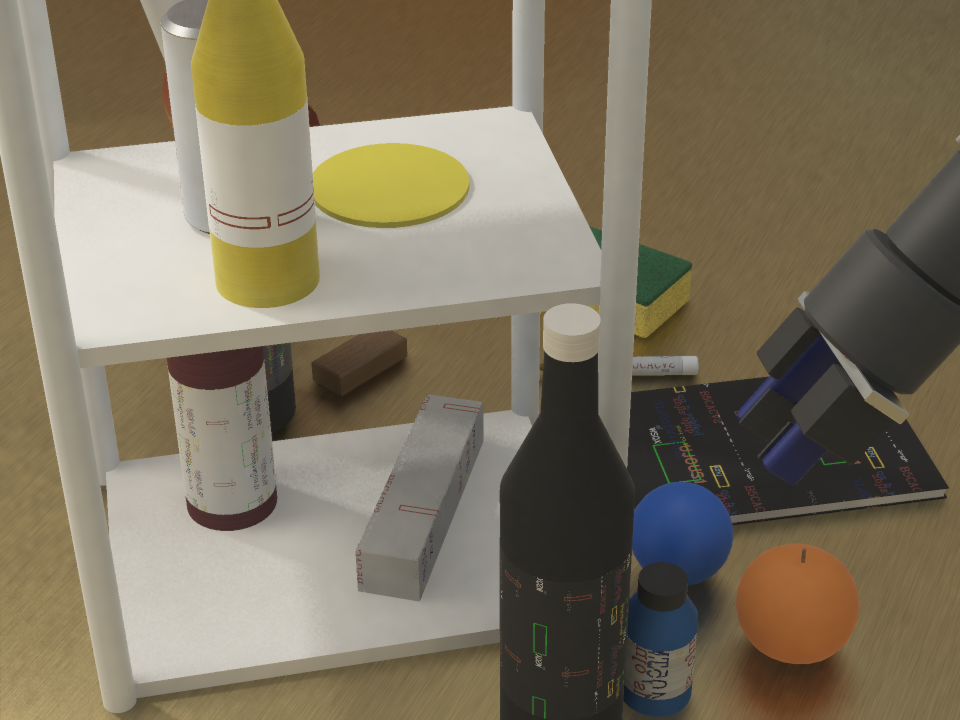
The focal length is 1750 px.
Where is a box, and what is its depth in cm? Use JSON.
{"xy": [420, 498], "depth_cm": 119.2}
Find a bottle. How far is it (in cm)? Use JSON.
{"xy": [224, 437], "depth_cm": 117.5}
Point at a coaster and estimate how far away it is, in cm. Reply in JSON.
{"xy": [389, 185], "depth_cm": 109.1}
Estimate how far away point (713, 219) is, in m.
1.587
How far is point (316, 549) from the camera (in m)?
1.206
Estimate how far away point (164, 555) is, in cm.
120.2
